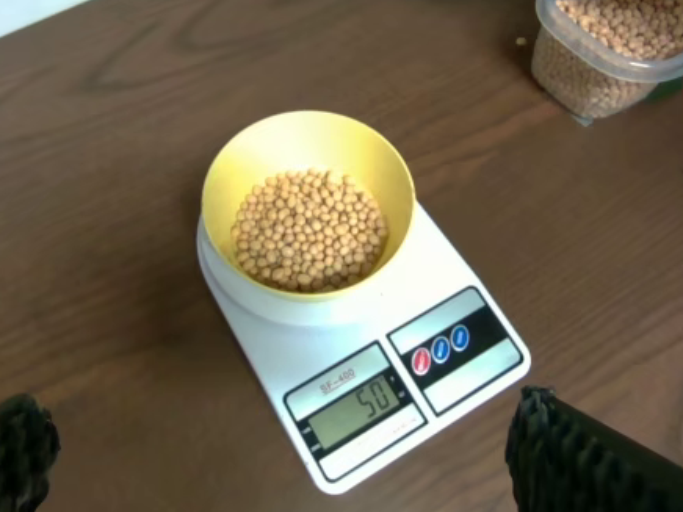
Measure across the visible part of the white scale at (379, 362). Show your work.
Actual span: about 15.1 cm
Edge pixels: (253, 367), (457, 252)
Apparent span = sqrt((457 - 253)^2 + (367 - 252)^2) = 234 px
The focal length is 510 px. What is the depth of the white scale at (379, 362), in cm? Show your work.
Distance = focal length * actual span / apparent span = 510 * 15.1 / 234 = 32.9 cm
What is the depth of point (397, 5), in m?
0.476
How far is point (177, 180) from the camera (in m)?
0.395
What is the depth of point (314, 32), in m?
0.463
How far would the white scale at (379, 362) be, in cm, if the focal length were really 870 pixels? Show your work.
Distance = focal length * actual span / apparent span = 870 * 15.1 / 234 = 56.1 cm
